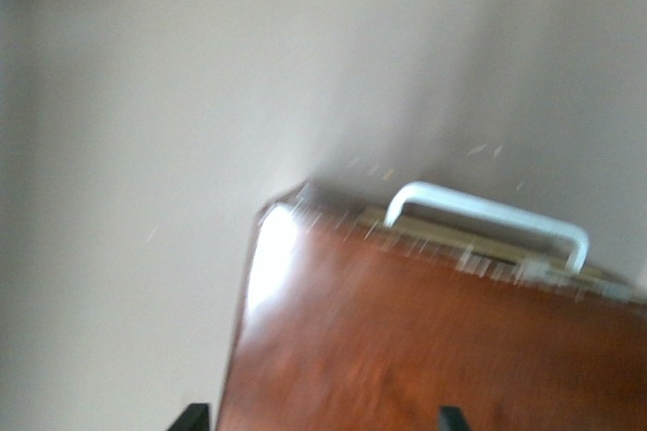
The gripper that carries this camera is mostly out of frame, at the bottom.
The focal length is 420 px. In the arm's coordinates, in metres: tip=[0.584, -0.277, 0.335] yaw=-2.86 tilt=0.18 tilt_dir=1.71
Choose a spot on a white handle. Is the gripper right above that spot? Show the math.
White handle: at (425, 194)
Where the gripper would land: (341, 296)
Gap right in the image ≈ 0.066 m
Gap up in the image ≈ 0.062 m
Image right, in the arm's axes = (cos(yaw), sin(yaw)) = (cos(-2.86), sin(-2.86)) = (-0.961, -0.278)
Image up, in the arm's axes = (-sin(yaw), cos(yaw)) = (0.278, -0.961)
Move = gap right * image right + gap up * image up = 0.066 * (-0.961, -0.278) + 0.062 * (0.278, -0.961) = (-0.046, -0.078) m
New position = tip + move = (0.584, -0.277) + (-0.046, -0.078) = (0.538, -0.355) m
Length of the move = sqrt((-0.046)^2 + (-0.078)^2) = 0.091 m
Lined up (within 0.02 m)? 0.091 >= 0.02, so no
